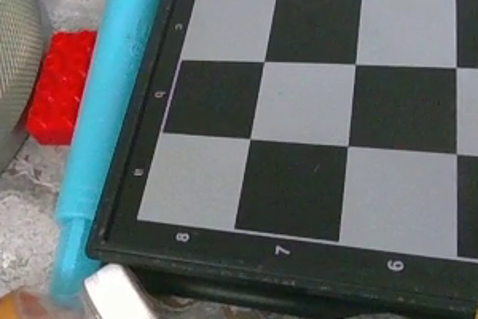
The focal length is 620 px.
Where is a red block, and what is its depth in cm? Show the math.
Position in the image: (53, 114)
Edge pixels: (45, 144), (72, 33)
Span in pixels = sqrt((72 - 45)^2 + (144 - 33)^2) = 114 px
Physical span: about 6.5 cm
Depth = focal length * physical span / span in pixels = 620 * 6.5 / 114 = 35.4 cm
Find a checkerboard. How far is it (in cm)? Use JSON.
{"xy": [349, 126], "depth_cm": 25.1}
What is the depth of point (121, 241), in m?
0.251
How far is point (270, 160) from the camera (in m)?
0.253
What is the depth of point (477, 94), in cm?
24.3
